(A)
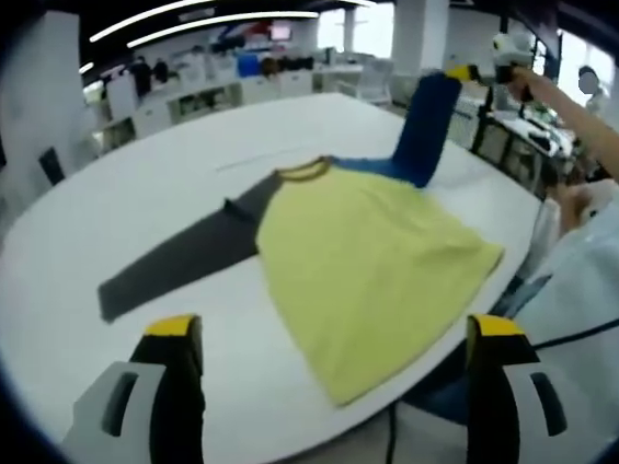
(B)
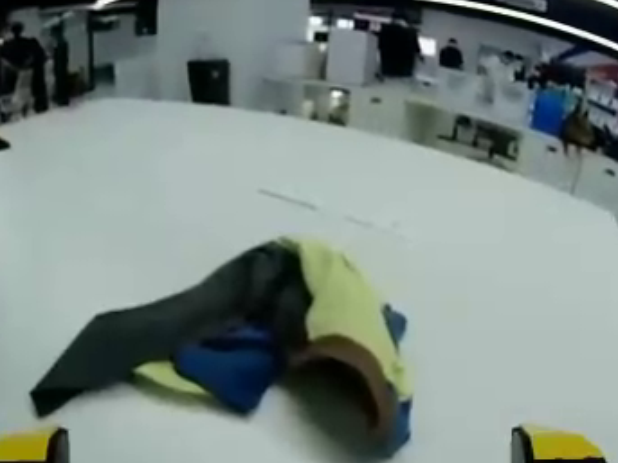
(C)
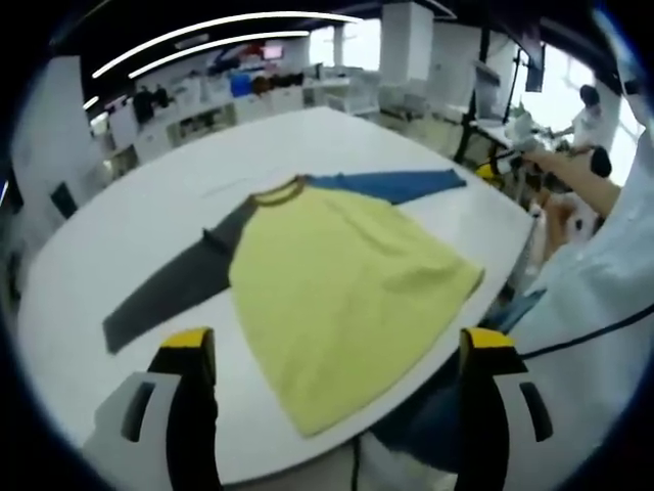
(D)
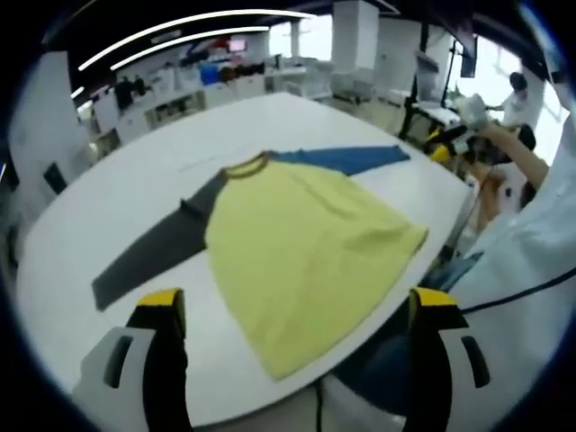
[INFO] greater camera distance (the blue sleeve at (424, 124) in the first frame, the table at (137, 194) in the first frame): the table
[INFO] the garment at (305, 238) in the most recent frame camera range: 320 mm
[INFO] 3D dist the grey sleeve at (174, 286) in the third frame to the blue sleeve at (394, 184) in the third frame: 511 mm
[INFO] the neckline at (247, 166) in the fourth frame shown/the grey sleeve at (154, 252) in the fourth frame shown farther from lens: the neckline
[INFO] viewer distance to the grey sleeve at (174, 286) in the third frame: 293 mm
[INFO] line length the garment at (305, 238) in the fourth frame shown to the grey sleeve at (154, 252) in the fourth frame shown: 294 mm
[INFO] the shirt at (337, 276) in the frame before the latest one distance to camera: 318 mm
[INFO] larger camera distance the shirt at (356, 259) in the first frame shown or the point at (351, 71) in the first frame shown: the point at (351, 71) in the first frame shown
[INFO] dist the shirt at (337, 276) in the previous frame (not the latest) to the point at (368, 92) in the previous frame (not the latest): 2384 mm
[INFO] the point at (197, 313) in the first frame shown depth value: 273 mm
